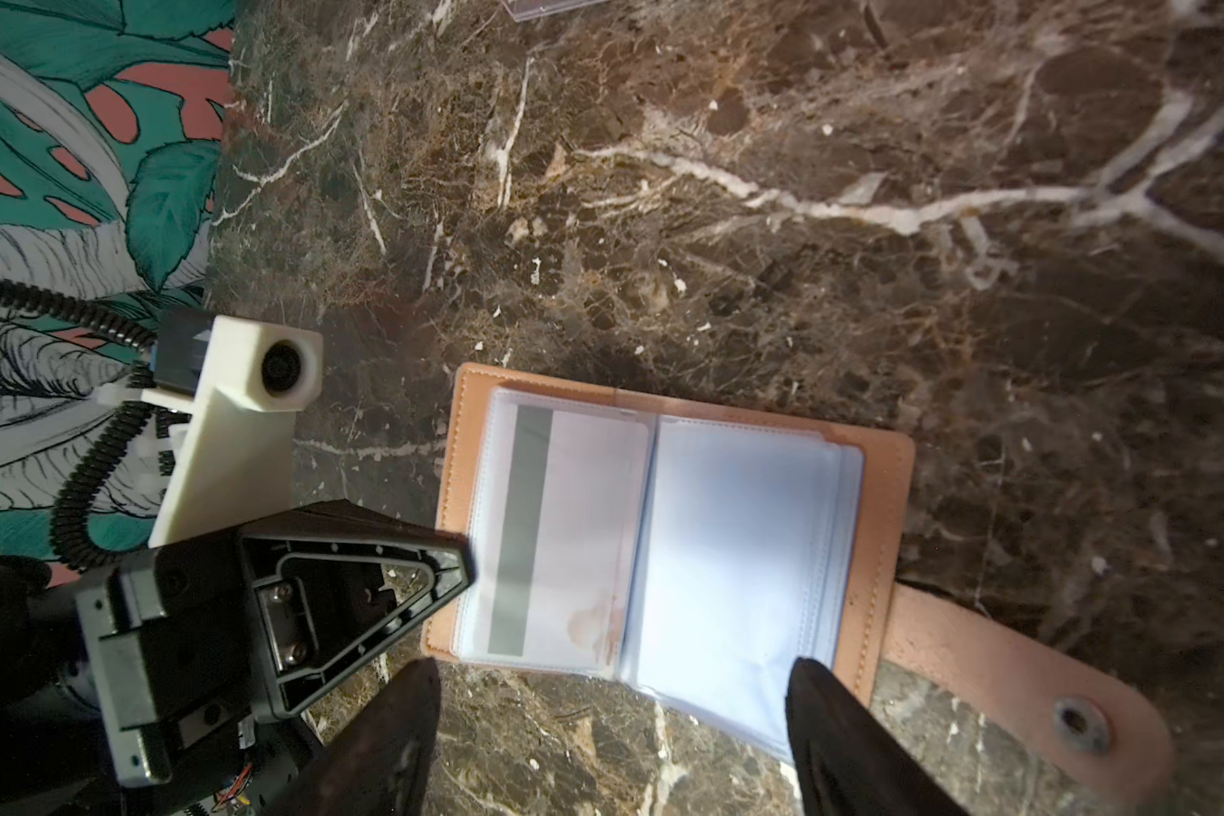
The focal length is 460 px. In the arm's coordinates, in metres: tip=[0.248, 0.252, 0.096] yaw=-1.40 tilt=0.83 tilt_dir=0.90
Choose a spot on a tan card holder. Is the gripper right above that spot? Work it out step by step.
Tan card holder: at (1055, 701)
Going straight down, the gripper lands at: (728, 607)
Error right in the image ~ 0.081 m
Error up in the image ~ -0.013 m
Image right, in the arm's axes = (cos(yaw), sin(yaw)) = (cos(-1.40), sin(-1.40)) = (0.170, -0.985)
Image up, in the arm's axes = (-sin(yaw), cos(yaw)) = (0.985, 0.170)
Move = error right * image right + error up * image up = 0.081 * (0.170, -0.985) + (-0.013) * (0.985, 0.170) = (0.001, -0.082) m
New position = tip + move = (0.248, 0.252) + (0.001, -0.082) = (0.249, 0.170) m
Length of the move = sqrt(0.001**2 + (-0.082)**2) = 0.082 m
Lined up (within 0.02 m)? 0.082 >= 0.02, so no
